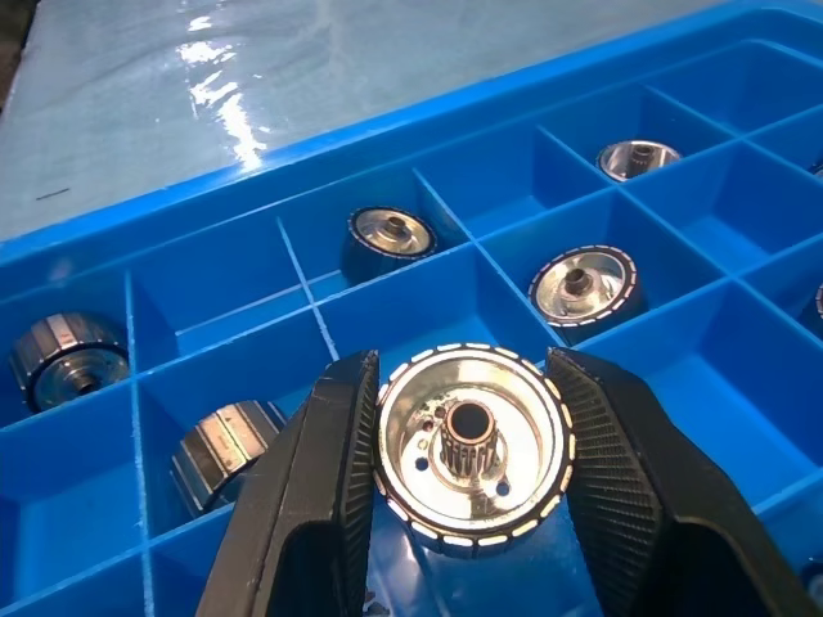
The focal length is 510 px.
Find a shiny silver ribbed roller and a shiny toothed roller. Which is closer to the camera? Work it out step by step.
Shiny silver ribbed roller: at (476, 440), depth ≈ 8.4 cm
Shiny toothed roller: at (212, 459), depth ≈ 13.2 cm
Compare the depths: 8.4 < 13.2
Closer to the camera: shiny silver ribbed roller
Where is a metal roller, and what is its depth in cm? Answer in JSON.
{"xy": [390, 238], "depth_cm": 18.7}
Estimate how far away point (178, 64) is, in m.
0.41
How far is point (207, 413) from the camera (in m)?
0.17
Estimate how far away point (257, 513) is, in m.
0.06
